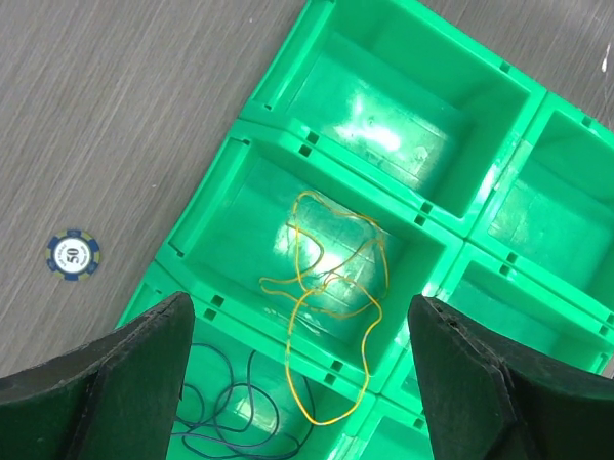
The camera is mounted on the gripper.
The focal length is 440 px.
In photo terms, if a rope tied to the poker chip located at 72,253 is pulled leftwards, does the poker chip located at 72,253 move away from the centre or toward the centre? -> away from the centre
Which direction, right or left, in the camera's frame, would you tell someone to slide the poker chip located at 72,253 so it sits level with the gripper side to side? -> right
